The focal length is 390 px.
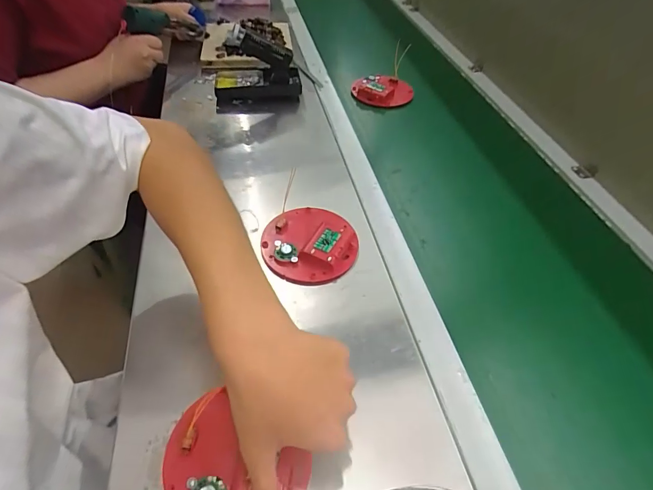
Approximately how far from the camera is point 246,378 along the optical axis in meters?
0.250

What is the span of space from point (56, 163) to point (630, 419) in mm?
1090

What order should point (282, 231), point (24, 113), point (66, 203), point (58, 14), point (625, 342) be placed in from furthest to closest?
point (625, 342), point (58, 14), point (282, 231), point (66, 203), point (24, 113)

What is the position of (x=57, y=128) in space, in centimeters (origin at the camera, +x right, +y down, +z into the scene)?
(-18.8, -8.1, 25.9)

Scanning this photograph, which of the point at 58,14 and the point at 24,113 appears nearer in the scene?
the point at 24,113

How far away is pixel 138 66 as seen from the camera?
2.436 ft

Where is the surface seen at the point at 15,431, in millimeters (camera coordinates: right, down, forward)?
(-238, 142, 282)

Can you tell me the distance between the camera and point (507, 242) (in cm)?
85.4

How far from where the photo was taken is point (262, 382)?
25.2 centimetres

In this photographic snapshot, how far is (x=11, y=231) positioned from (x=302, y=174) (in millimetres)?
497

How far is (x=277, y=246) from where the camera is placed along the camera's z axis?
48.3 cm

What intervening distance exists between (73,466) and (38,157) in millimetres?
297

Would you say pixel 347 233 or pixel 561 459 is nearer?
pixel 347 233

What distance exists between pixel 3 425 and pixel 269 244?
30.4 centimetres

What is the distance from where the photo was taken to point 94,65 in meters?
0.725

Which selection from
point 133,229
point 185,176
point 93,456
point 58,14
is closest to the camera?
point 185,176

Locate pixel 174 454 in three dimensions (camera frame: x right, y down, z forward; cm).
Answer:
(-13.0, 17.8, 32.3)

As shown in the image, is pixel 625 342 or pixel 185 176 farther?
pixel 625 342

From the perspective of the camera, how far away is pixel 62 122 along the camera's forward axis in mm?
262

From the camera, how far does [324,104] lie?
0.744m

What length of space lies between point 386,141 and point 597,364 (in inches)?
26.35

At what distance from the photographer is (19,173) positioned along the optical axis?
0.242 metres

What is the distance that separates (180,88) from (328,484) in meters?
0.791
